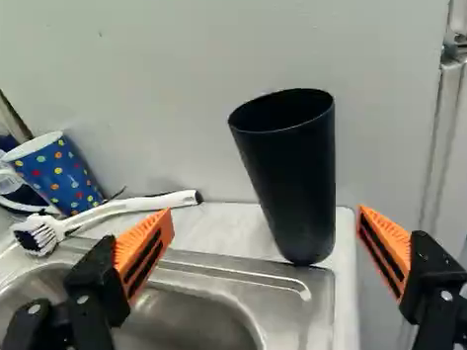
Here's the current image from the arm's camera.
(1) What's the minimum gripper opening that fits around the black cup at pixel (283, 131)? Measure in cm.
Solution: ~7.1 cm
